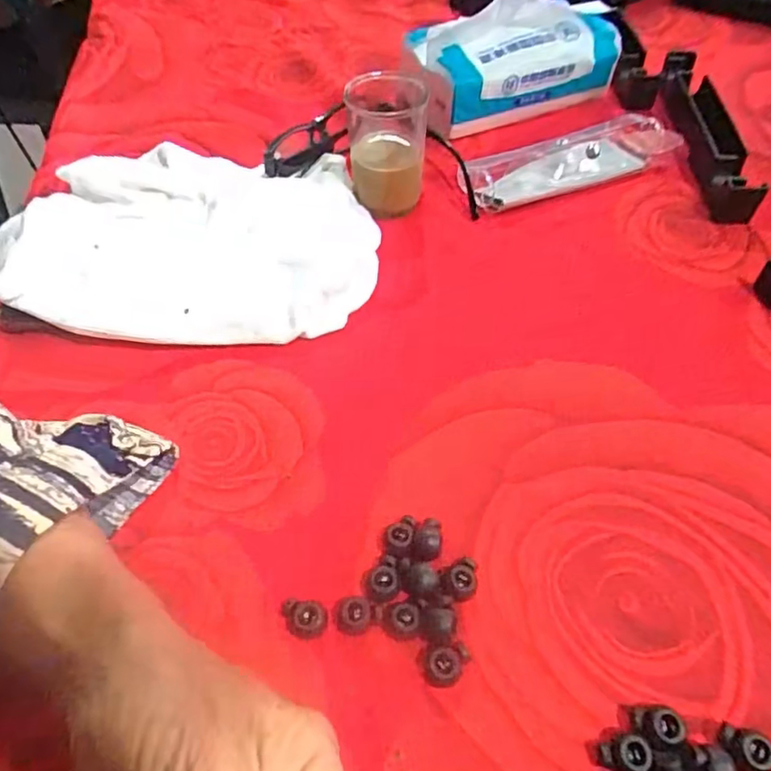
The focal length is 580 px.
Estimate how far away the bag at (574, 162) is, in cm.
43.3
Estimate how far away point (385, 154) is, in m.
0.367
